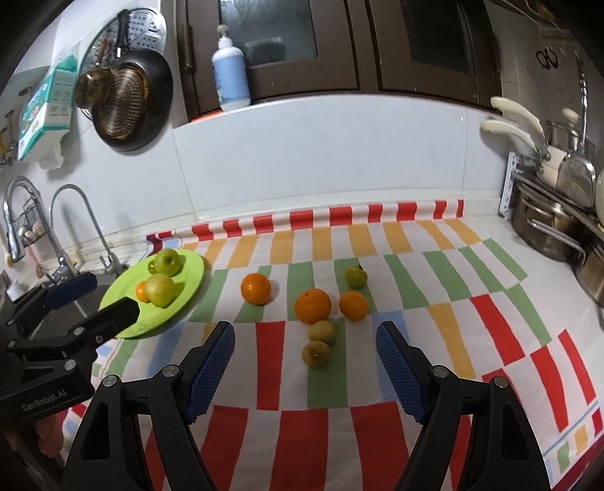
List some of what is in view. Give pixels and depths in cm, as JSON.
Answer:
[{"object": "small orange", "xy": [141, 291], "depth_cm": 29.9}]

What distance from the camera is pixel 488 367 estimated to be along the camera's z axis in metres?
0.17

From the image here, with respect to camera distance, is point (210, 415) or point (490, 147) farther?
point (490, 147)

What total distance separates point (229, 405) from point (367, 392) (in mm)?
132

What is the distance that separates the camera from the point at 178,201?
43.9cm

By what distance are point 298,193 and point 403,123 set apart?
24.7 centimetres

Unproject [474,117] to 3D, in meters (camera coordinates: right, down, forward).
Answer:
(0.353, -0.297, 0.320)

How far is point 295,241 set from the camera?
1.372 feet

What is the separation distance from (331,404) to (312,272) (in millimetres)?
197

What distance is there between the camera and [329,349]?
0.21m

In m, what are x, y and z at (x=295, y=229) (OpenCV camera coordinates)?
(-0.019, -0.060, 0.453)

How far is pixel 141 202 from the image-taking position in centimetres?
43.2

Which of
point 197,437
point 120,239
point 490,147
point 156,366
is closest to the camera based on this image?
point 197,437

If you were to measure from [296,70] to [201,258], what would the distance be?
0.41m

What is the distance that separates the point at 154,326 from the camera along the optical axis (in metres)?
0.25

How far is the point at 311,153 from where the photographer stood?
391mm

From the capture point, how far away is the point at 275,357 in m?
0.23
